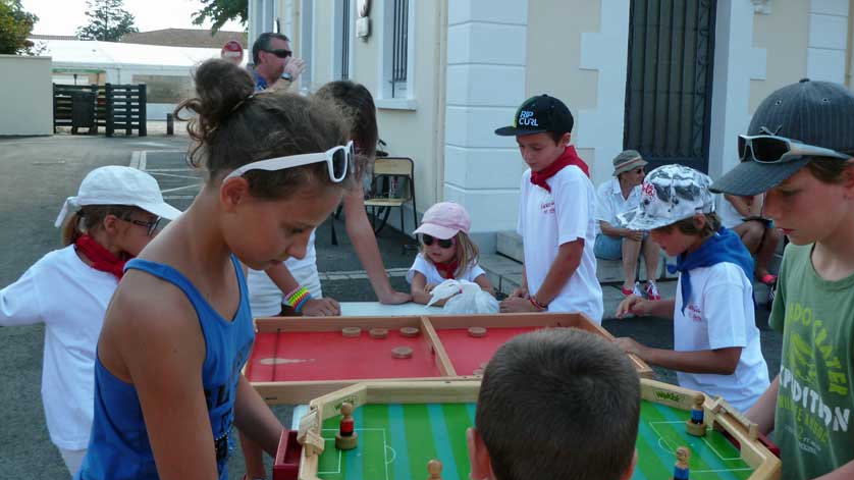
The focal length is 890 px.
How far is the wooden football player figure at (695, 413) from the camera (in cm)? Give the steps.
Endpoints: (697, 394), (697, 437)
True size ≈ 10.5 cm
Size in the image = 437 - 394 = 43 px
Distance = focal length · true size / size in the image = 890 · 10.5 / 43 = 217.3 cm
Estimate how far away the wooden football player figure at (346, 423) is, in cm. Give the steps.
Endpoints: (350, 402), (344, 450)
True size ≈ 11.0 cm
Size in the image = √((350 - 344)² + (450 - 402)²) = 48 px
Distance = focal length · true size / size in the image = 890 · 11.0 / 48 = 204.0 cm
